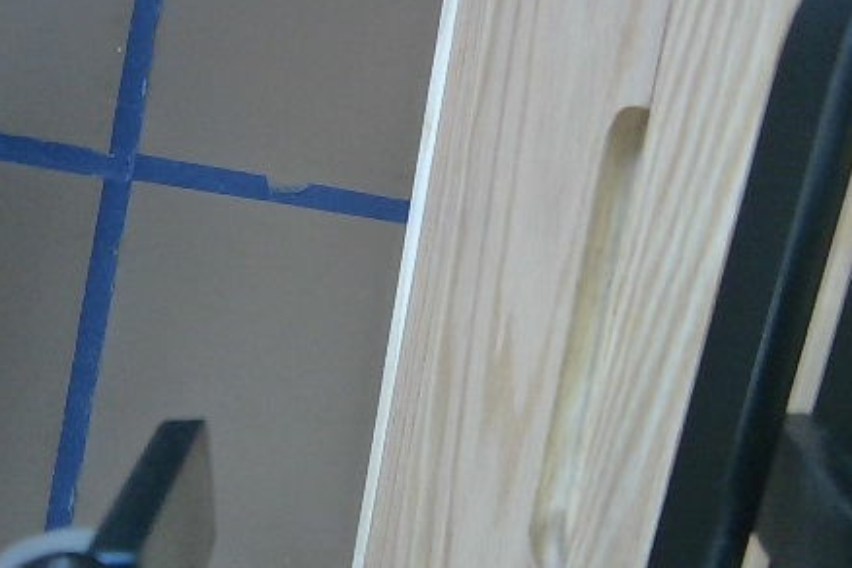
Q: The bar at (792, 343) is the target. How far do I shift sideways and vertically to align?
A: 1.5 inches to the right, 1.2 inches up.
Q: Find the depth of the bar at (792, 343).
A: Approximately 4.8 inches.
